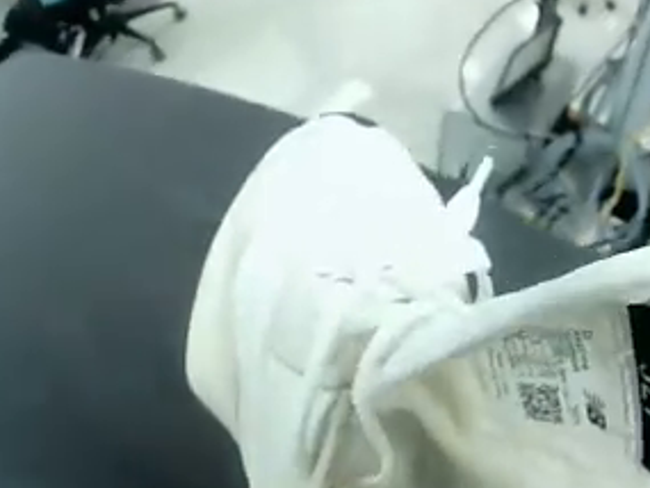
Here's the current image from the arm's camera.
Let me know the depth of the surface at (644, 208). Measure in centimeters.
Maybe 91.7 cm.

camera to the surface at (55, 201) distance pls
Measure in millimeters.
Approximately 378 mm.

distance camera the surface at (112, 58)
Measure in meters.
About 2.006 m.

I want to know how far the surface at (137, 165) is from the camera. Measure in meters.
Its depth is about 0.386 m.

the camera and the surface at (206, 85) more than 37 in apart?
yes

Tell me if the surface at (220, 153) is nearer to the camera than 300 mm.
no

